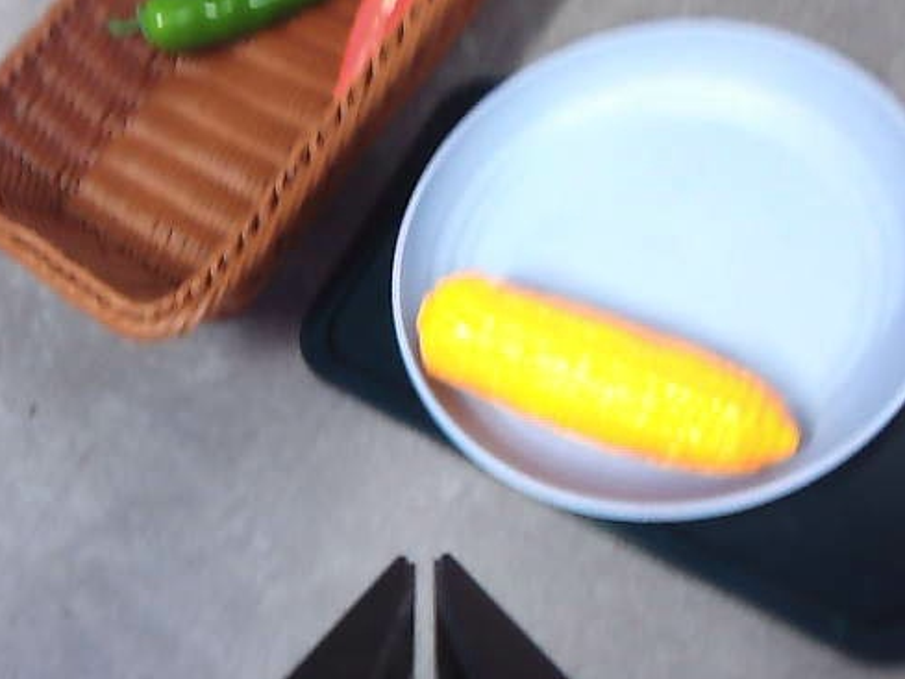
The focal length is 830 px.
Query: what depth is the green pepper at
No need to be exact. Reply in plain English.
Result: It's roughly 41 centimetres from the lens.
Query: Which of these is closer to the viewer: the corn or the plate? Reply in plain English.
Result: Going with the corn.
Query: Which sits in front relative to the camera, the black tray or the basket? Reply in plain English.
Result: Looks like the black tray.
